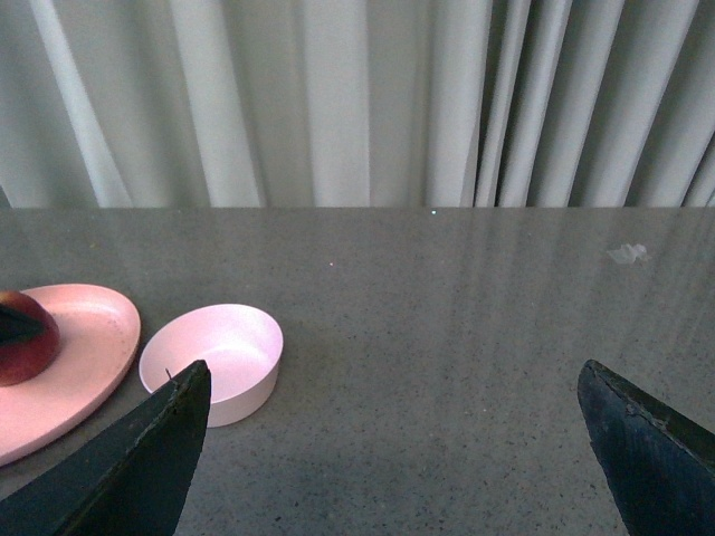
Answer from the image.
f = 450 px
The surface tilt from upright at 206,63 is 5°.
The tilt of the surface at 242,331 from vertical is 23°.
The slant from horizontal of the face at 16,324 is 73°.
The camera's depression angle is 32°.
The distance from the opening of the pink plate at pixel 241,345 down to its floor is 1.5 inches.
